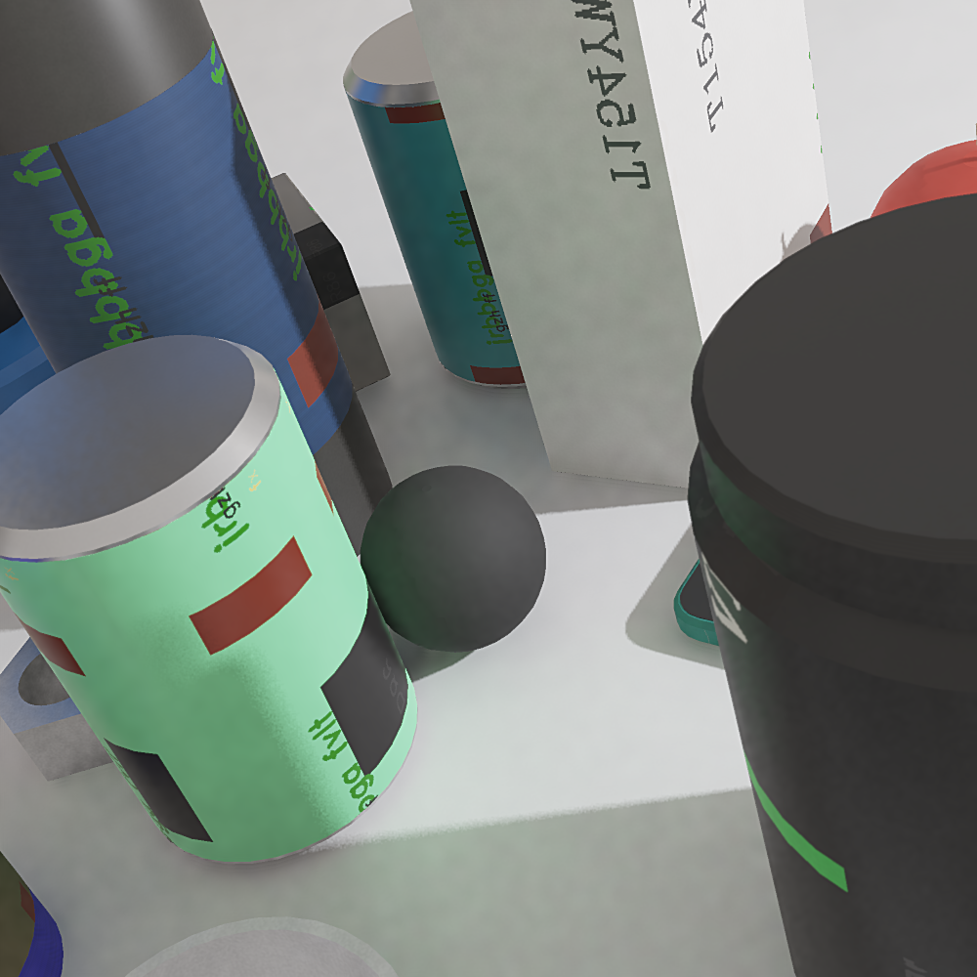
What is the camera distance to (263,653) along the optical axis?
29.8 cm

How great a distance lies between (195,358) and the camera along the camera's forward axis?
30.9cm

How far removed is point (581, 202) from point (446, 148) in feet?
0.232

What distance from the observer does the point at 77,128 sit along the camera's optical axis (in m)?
0.320

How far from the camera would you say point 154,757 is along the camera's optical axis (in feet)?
1.020

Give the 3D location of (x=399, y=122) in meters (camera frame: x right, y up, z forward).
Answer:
(-0.026, 0.107, 0.404)

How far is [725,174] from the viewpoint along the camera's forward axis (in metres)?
0.362

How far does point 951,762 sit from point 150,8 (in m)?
0.246

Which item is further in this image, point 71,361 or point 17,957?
point 71,361

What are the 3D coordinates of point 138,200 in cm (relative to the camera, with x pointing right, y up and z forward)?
(-8.4, 6.9, 33.4)

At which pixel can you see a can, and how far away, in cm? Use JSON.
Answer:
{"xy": [201, 596], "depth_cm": 28.3}

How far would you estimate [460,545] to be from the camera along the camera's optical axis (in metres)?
0.343

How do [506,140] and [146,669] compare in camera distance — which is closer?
[146,669]

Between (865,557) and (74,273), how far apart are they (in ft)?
0.781

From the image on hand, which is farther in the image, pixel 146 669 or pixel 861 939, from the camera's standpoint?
pixel 146 669

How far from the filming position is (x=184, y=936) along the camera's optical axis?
32.7cm

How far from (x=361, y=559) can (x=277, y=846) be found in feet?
0.247

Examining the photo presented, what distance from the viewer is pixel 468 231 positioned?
42.2 centimetres
